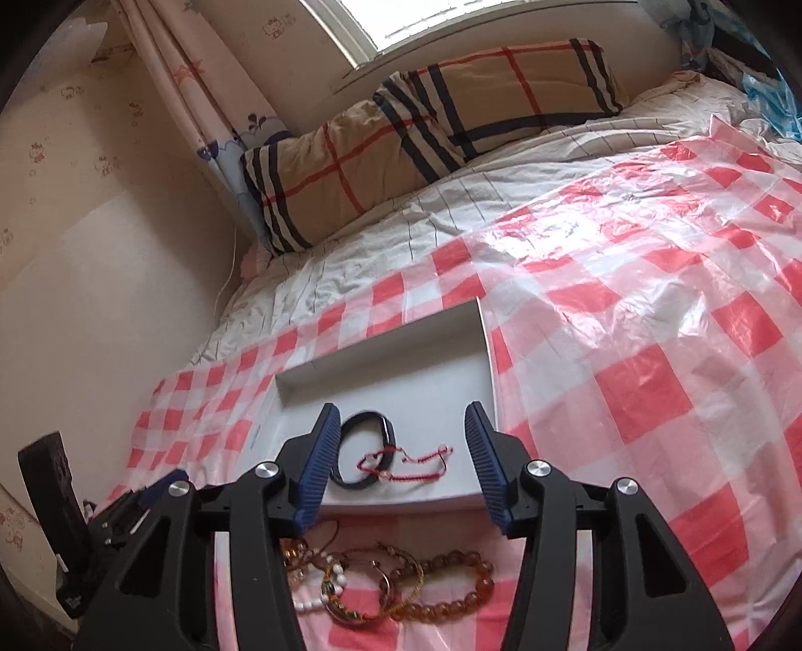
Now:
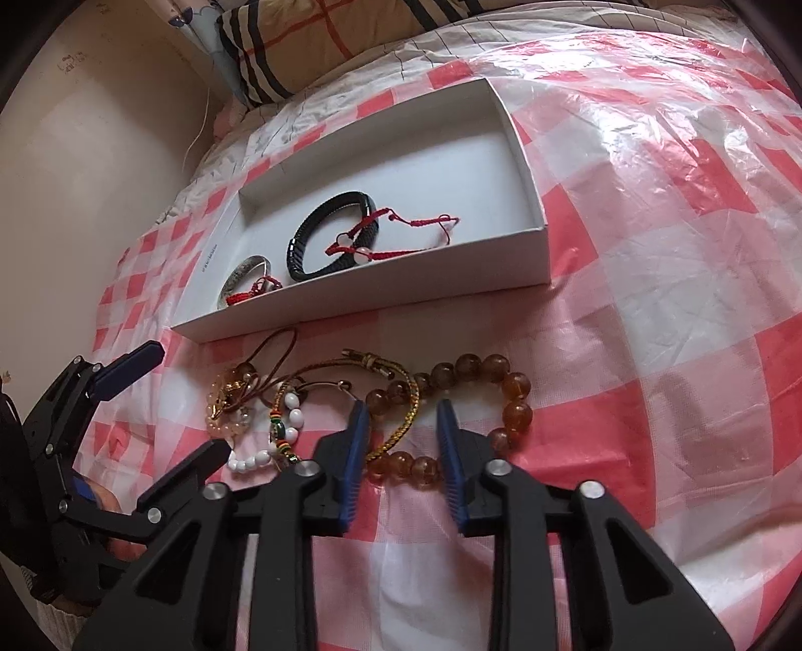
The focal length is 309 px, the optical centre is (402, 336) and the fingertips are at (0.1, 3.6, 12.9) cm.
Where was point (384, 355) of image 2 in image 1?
[401, 547]
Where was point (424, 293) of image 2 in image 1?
[427, 512]
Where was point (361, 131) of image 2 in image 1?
[378, 345]
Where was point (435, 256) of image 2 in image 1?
[431, 502]
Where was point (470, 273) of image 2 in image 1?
[455, 505]
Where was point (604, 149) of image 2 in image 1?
[562, 387]
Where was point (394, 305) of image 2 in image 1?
[407, 514]
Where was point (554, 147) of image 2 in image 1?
[527, 377]
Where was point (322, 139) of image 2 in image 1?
[345, 345]
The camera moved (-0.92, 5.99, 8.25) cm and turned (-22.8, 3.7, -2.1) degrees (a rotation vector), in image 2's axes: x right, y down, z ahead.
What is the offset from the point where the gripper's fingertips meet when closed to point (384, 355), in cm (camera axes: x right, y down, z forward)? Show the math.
In image 1: (401, 547)
Lens distortion: too large to triangulate
Depth by eye ≈ 14.9 cm
Right of the camera = (x − centre x) × depth ÷ focal length = (384 − 402) × 14.9 ÷ 309 = -0.9 cm
Down from the camera = (y − centre y) × depth ÷ focal length = (355 − 336) × 14.9 ÷ 309 = 0.9 cm
From the fingertips = (right, down, depth) − fingertips = (-0.9, 0.9, 14.9) − (0.1, 3.6, 12.9) = (-1.0, -2.7, 2.0) cm
If I closed now, would that point be between the fingertips? no
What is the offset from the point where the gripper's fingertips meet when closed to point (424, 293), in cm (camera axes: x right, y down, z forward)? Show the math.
In image 1: (427, 512)
Lens distortion: too large to triangulate
Depth by eye ≈ 14.3 cm
Right of the camera = (x − centre x) × depth ÷ focal length = (424 − 402) × 14.3 ÷ 309 = 1.0 cm
Down from the camera = (y − centre y) × depth ÷ focal length = (293 − 336) × 14.3 ÷ 309 = -2.0 cm
From the fingertips = (right, down, depth) − fingertips = (1.0, -2.0, 14.3) − (0.1, 3.6, 12.9) = (0.9, -5.6, 1.4) cm
If I closed now, would that point be between the fingertips? no
